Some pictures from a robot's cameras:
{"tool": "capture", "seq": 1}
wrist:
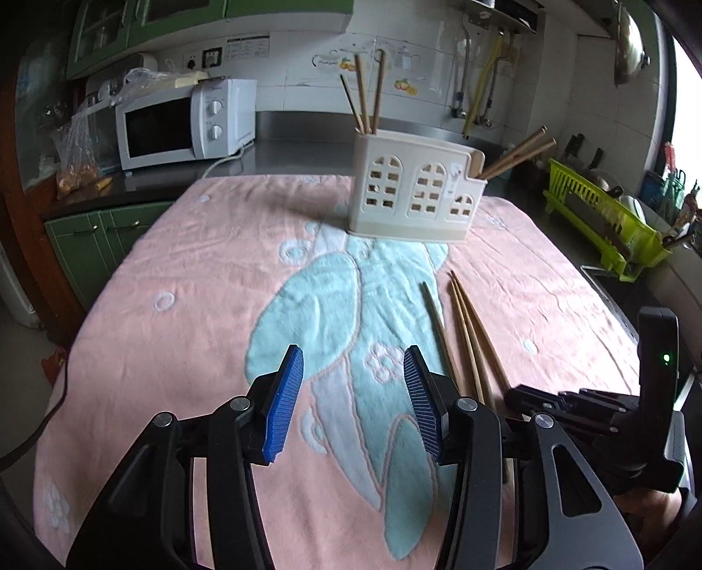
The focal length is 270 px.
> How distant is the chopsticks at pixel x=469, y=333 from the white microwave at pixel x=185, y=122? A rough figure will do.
Somewhere around 859 millimeters.
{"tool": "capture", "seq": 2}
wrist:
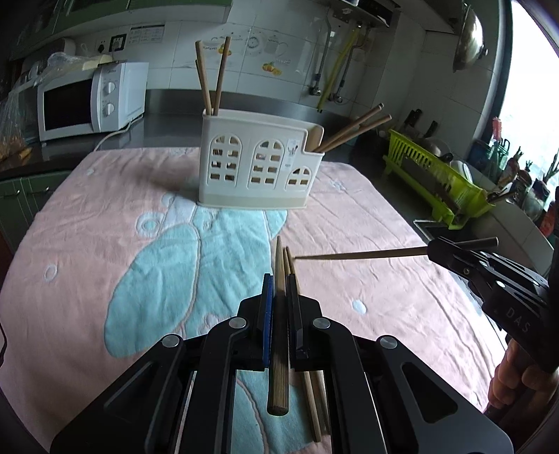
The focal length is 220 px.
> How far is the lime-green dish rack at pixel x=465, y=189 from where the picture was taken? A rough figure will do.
About 496 millimeters.
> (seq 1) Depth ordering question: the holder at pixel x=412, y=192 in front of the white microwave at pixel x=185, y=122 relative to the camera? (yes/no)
Yes
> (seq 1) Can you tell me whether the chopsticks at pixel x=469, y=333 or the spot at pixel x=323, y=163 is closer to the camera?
the chopsticks at pixel x=469, y=333
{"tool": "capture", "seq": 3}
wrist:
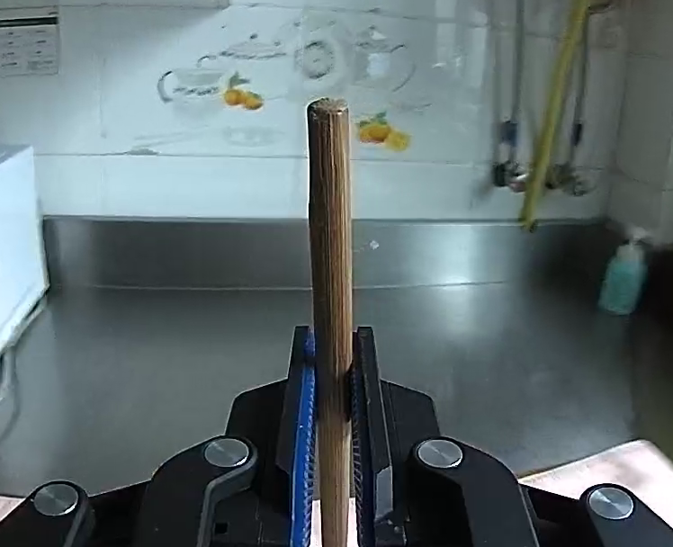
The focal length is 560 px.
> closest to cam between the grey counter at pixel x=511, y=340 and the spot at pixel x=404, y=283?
The grey counter at pixel x=511, y=340 is closer.
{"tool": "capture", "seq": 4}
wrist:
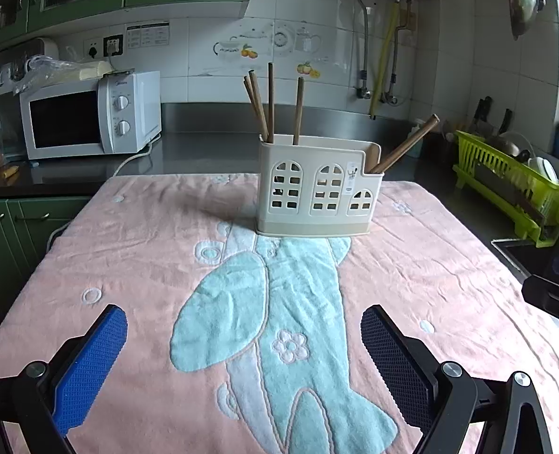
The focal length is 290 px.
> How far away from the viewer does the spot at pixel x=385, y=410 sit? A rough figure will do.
Around 219 millimeters.
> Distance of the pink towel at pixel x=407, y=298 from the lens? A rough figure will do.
Somewhere near 355 millimeters.
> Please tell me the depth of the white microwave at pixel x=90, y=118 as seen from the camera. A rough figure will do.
Maybe 687 millimeters.
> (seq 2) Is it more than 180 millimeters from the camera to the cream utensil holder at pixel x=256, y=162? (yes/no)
Yes
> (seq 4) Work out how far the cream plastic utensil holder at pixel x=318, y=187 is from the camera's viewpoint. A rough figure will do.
Somewhere near 421 millimeters.
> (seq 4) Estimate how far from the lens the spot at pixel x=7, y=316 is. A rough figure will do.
224 millimeters.
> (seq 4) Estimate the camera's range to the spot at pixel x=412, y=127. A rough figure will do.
1110 millimeters, roughly.
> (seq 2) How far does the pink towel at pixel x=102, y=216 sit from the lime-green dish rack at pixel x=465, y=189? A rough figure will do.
903 millimeters
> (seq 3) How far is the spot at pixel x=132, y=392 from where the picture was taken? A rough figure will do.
Estimated at 652 millimeters.
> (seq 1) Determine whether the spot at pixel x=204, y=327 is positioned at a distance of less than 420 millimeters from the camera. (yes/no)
Yes
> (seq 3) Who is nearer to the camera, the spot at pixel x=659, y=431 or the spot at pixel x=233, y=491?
The spot at pixel x=233, y=491 sits closer.
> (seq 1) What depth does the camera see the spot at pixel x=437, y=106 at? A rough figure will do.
Approximately 934 millimeters.
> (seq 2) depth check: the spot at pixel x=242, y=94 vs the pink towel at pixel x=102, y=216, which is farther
Farther: the spot at pixel x=242, y=94
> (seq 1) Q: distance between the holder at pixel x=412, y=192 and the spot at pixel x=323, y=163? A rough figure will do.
I get 444 millimeters.
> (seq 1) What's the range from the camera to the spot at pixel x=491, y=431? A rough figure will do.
Estimated at 63 millimeters.
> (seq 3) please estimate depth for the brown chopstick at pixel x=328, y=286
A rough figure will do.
The camera is 100 millimeters from the brown chopstick at pixel x=328, y=286.
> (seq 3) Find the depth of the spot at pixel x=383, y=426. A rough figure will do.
Close to 91 millimeters.
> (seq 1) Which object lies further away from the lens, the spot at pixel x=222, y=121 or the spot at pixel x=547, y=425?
The spot at pixel x=222, y=121 is the farther one.
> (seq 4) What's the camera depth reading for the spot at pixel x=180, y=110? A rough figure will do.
Estimated at 1050 millimeters.
